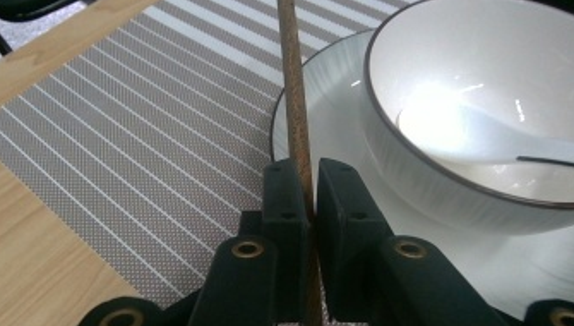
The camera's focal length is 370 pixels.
Question: is the surface at (225, 107) further away than 0.3 metres from cam
A. Yes
B. No
Answer: B

Question: is the surface at (535, 292) further away than 0.07 metres from cam
A. No
B. Yes
Answer: B

Question: is the surface at (353, 199) further away than 0.2 metres from cam
A. No
B. Yes
Answer: A

Question: is the surface at (403, 151) further away than 0.25 metres from cam
A. No
B. Yes
Answer: A

Question: is the surface at (125, 38) further away than 0.1 metres from cam
A. No
B. Yes
Answer: B

Question: is the surface at (221, 40) further away than 0.2 metres from cam
A. Yes
B. No
Answer: A

Question: The surface at (84, 31) — depth?
A. 0.066 metres
B. 0.138 metres
C. 0.289 metres
D. 0.032 metres
Answer: C

